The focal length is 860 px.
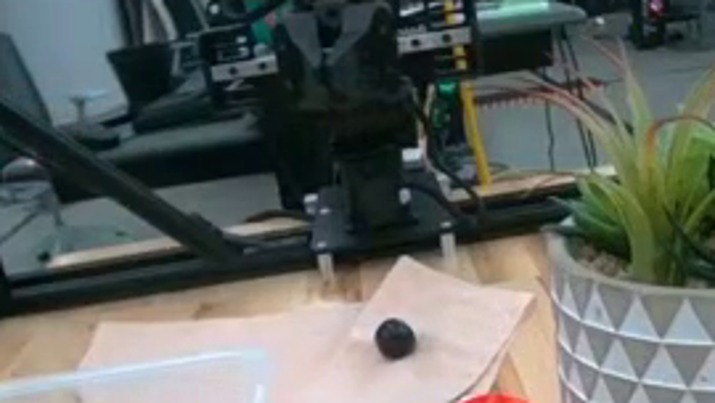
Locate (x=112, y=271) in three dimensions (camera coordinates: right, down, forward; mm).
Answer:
(-225, 65, 794)

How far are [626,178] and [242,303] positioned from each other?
44.2 cm

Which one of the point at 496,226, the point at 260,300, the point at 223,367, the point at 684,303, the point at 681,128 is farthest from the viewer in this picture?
the point at 496,226

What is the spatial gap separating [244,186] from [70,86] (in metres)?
3.247

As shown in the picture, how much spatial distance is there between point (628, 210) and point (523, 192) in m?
0.509

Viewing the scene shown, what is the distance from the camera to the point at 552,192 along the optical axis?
809 millimetres

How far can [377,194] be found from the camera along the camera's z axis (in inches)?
29.61

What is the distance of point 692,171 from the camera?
0.303m

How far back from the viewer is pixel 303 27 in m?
0.542

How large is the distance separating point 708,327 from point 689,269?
23 mm

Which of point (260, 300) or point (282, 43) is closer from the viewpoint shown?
point (282, 43)

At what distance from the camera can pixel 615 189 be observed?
312mm

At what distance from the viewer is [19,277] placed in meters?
0.805

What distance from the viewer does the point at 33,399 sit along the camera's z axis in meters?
0.398

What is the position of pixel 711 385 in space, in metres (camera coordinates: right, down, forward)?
(0.121, 0.063, 0.287)

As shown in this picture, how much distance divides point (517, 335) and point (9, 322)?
0.457 m

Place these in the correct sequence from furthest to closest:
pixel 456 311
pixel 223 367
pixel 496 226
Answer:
pixel 496 226
pixel 456 311
pixel 223 367

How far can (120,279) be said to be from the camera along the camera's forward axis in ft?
2.501

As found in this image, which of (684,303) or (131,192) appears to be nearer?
(684,303)

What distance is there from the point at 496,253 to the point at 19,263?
1.528 ft

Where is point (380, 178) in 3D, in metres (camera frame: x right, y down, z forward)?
(0.019, -0.017, 0.751)

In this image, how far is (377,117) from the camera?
0.734 m
